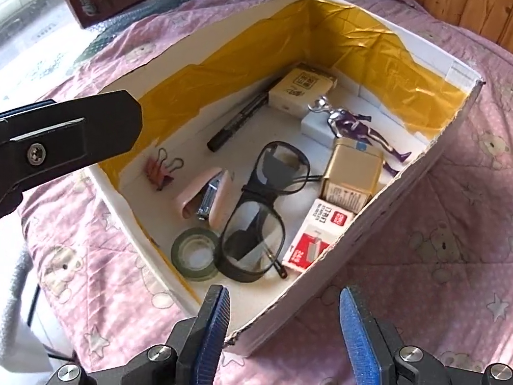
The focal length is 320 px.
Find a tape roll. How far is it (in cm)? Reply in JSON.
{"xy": [193, 248], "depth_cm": 27.4}
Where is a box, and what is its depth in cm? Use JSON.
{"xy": [391, 75], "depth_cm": 31.4}
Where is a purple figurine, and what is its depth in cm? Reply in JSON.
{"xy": [346, 123], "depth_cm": 30.8}
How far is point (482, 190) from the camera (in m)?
0.308
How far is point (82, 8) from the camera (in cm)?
45.7
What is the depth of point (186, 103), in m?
0.305
